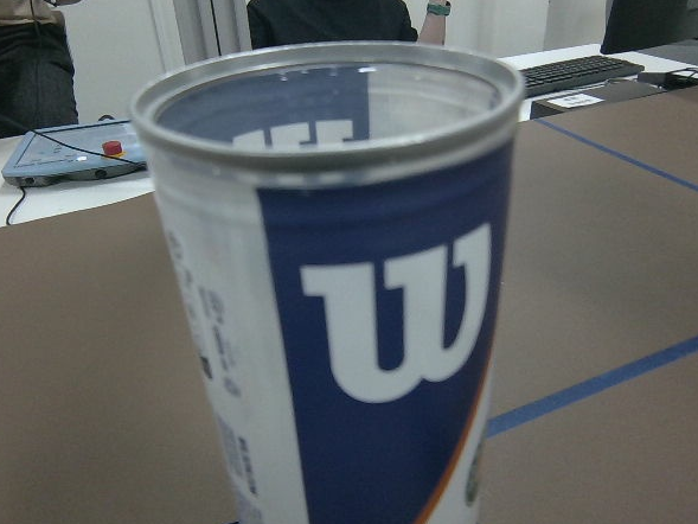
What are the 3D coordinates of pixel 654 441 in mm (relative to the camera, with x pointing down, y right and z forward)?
(93, 159, 287)

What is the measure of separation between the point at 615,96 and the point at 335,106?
91.9 centimetres

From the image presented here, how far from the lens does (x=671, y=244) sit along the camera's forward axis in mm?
448

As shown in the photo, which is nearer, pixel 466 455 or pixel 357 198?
pixel 357 198

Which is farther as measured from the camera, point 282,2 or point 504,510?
point 282,2

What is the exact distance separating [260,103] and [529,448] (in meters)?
0.235

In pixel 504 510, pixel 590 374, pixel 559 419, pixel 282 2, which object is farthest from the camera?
pixel 282 2

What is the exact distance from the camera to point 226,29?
0.501 m

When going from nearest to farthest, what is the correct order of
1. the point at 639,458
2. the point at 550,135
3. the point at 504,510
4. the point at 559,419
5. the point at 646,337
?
the point at 504,510, the point at 639,458, the point at 559,419, the point at 646,337, the point at 550,135

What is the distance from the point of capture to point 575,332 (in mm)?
363

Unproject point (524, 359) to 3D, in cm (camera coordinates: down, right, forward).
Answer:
(6.1, 10.9, 34.3)

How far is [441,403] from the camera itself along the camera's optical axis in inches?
4.37

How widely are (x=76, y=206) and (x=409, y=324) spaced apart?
2.725ft

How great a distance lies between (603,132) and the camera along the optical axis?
669 mm

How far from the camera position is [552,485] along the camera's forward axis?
269 millimetres

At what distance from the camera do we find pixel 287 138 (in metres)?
0.140

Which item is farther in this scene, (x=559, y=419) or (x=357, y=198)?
(x=559, y=419)

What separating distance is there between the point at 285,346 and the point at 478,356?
0.042 meters

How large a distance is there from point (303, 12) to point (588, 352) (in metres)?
1.364

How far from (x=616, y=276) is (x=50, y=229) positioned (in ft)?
1.632

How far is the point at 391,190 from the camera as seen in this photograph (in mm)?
82

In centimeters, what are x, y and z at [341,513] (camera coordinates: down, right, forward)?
(5.6, -0.2, 12.2)

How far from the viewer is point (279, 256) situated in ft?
0.289
